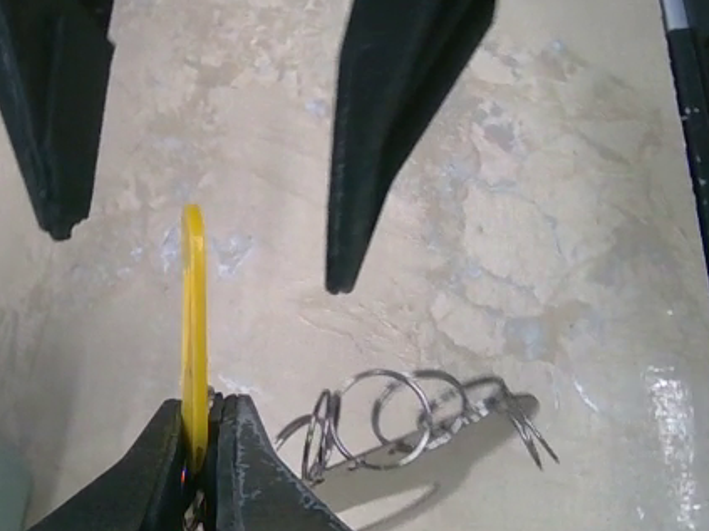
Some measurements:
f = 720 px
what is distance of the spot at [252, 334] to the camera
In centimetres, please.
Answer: That's 39.0 centimetres.
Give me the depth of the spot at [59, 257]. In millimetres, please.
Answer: Maybe 428 millimetres.
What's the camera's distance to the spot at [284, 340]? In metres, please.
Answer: Close to 0.386 metres.
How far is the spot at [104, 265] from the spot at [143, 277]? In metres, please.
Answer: It's about 0.028 metres.
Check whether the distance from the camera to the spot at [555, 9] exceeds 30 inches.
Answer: No
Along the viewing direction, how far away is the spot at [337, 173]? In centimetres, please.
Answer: Around 14.7 centimetres.
